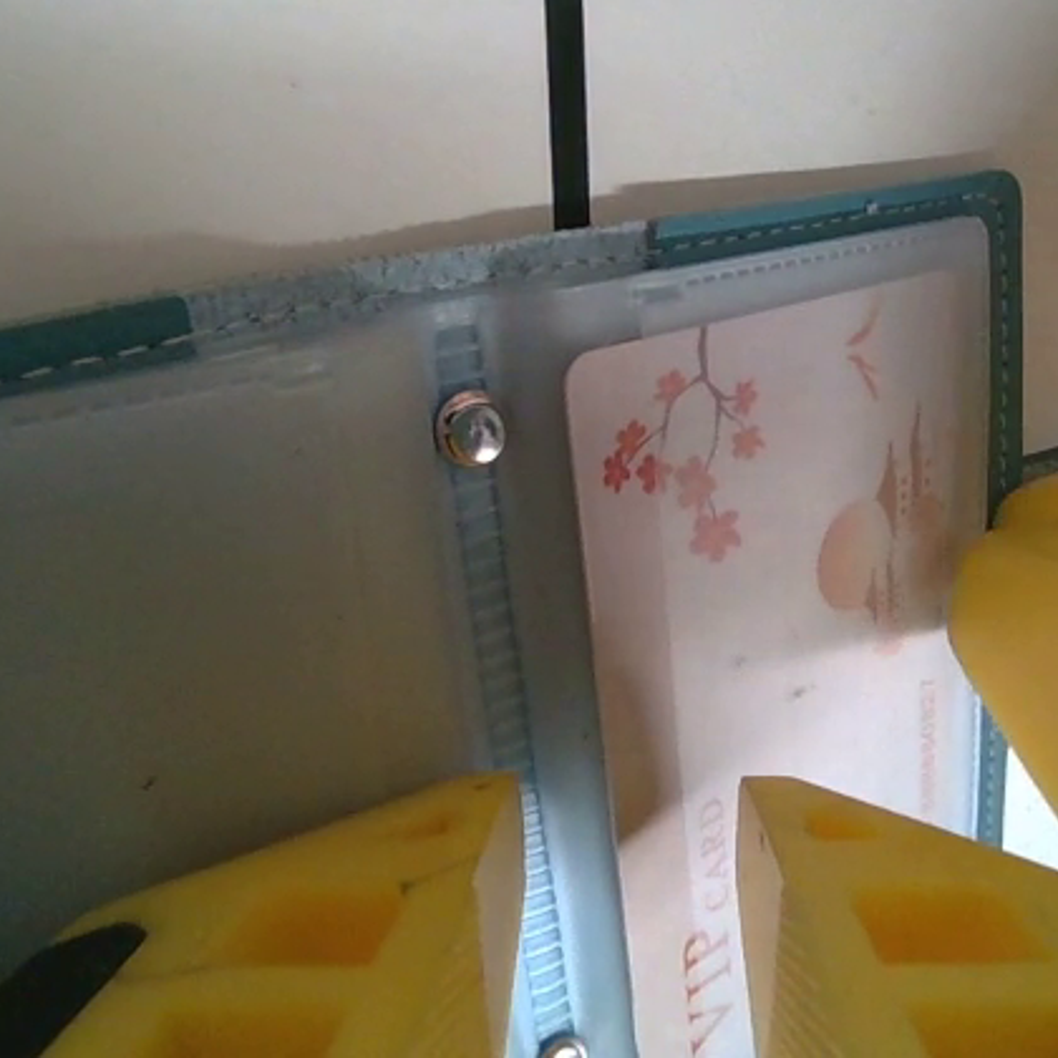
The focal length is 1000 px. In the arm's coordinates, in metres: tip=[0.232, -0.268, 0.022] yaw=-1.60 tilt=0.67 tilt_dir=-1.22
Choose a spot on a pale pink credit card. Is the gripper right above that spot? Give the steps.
Pale pink credit card: pixel (784, 532)
Going straight down, the gripper lands at: (583, 786)
Error right in the picture ≈ 0.025 m
Error up in the picture ≈ 0.022 m
Picture right, in the arm's axes = (cos(yaw), sin(yaw)) = (cos(-1.60), sin(-1.60)) = (-0.029, -1.000)
Picture up, in the arm's axes = (-sin(yaw), cos(yaw)) = (1.000, -0.029)
Move = error right × picture right + error up × picture up = 0.025 × (-0.029, -1.000) + 0.022 × (1.000, -0.029) = (0.021, -0.026) m
Goal = tip + move = (0.232, -0.268) + (0.021, -0.026) = (0.253, -0.294) m
Length of the move = √(0.021² + (-0.026)²) = 0.033 m
Lined up (within 0.02 m)? 0.033 ≥ 0.02, so no
